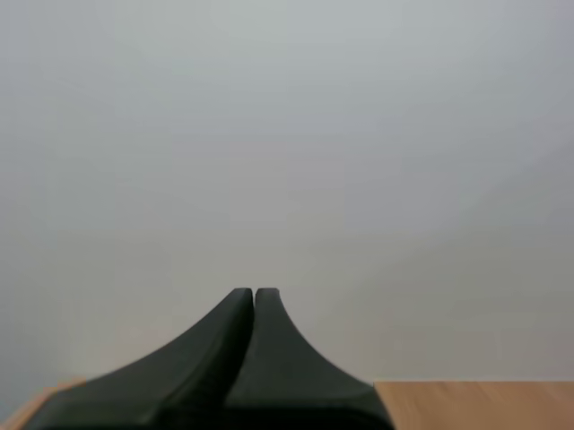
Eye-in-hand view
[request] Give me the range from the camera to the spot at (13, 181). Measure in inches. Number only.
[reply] 16.7
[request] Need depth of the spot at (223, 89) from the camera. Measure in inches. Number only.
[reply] 15.5
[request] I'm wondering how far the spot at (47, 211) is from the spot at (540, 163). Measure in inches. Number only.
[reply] 23.9
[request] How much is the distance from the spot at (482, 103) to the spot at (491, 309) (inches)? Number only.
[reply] 10.4
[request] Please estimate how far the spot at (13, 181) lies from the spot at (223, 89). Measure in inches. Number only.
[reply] 11.3
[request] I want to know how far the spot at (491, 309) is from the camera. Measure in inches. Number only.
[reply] 18.0
